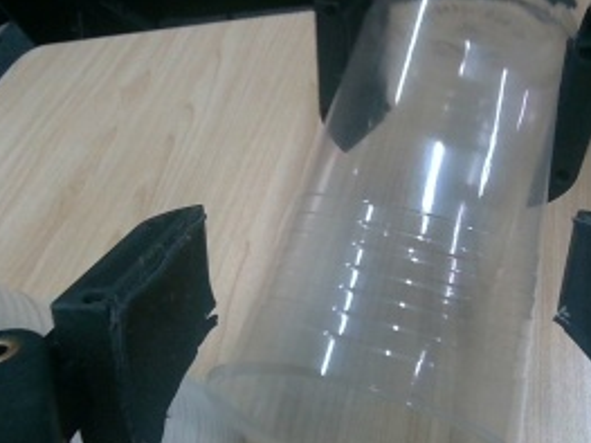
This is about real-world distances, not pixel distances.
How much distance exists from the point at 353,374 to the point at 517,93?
0.196 feet

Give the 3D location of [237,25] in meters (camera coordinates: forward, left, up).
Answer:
(0.426, 0.049, 0.168)

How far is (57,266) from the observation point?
0.32m

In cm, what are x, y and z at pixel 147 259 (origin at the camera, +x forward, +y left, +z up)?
(8.0, 2.3, -0.6)

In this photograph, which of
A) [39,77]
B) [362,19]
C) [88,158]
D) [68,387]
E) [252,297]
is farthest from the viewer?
[39,77]

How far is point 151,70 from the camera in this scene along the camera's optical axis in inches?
16.80

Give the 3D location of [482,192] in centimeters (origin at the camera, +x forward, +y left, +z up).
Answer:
(8.4, -3.3, 0.5)

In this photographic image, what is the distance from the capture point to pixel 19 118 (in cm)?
45.2

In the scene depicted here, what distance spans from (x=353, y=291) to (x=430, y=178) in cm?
2.4

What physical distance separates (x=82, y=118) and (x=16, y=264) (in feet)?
0.46

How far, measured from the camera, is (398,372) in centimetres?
7.7

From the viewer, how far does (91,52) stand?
0.48 metres

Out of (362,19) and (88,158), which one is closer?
(362,19)

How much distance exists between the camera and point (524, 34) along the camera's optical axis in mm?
88

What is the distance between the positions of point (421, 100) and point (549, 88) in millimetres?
27

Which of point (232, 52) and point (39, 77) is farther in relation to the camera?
point (39, 77)

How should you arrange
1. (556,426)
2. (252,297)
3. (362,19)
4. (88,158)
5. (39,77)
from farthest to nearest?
1. (39,77)
2. (88,158)
3. (252,297)
4. (556,426)
5. (362,19)

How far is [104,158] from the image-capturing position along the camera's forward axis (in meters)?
0.37

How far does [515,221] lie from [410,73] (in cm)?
3.4

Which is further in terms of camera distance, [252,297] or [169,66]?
[169,66]

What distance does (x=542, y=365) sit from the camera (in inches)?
7.35

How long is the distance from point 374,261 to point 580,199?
0.19 meters

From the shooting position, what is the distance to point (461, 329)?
80 mm
